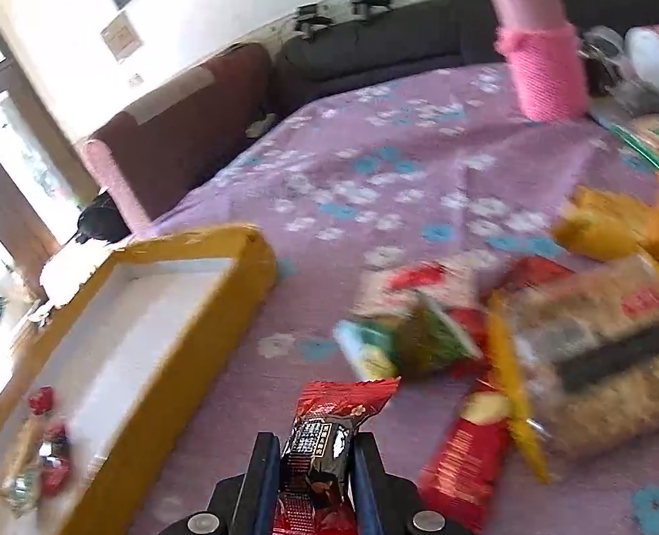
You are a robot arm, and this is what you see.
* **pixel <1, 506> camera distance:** 0.21 m
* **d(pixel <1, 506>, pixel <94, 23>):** 2.80 m
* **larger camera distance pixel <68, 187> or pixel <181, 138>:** Pixel <68, 187>
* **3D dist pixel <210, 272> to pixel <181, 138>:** 1.26 m
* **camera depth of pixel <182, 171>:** 1.45 m
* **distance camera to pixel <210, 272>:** 0.35 m
